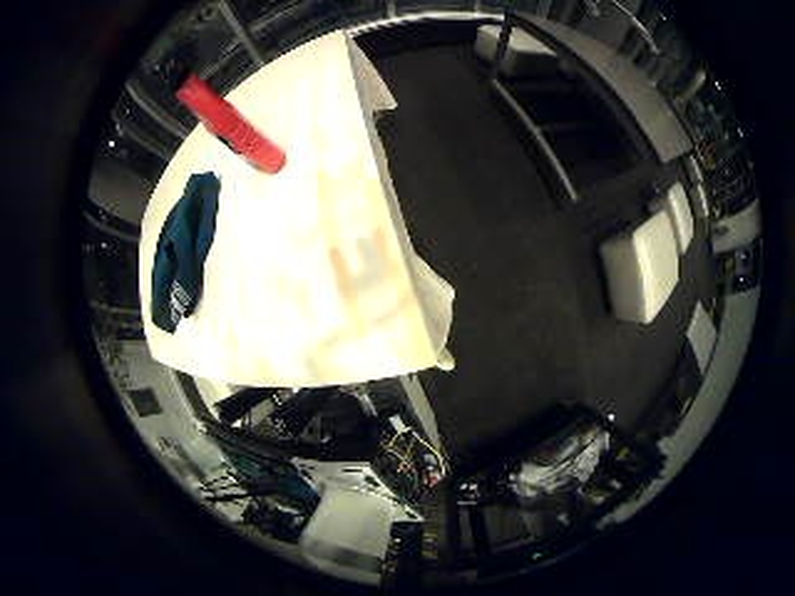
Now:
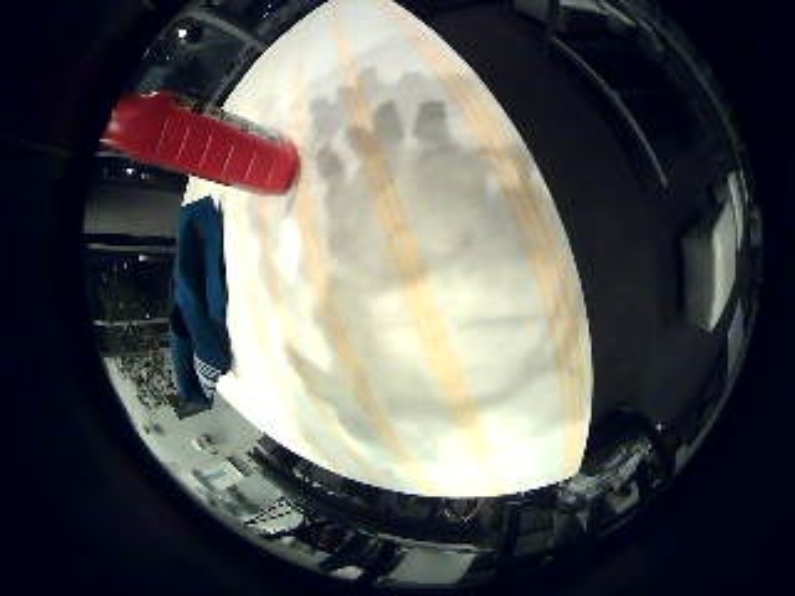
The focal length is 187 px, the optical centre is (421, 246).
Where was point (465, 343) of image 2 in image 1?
[339, 227]
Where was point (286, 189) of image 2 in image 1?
[274, 173]
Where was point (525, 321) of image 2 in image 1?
[361, 217]
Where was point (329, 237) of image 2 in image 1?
[294, 192]
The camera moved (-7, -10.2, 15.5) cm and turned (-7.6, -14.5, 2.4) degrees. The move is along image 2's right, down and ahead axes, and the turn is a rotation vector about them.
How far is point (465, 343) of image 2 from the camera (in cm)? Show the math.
Same point in image 1: (339, 227)
Lens distortion: too large to triangulate
Depth: about 8.8 cm
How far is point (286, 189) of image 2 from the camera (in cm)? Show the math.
Same point in image 1: (274, 173)
Lens distortion: too large to triangulate
Depth: about 12.6 cm
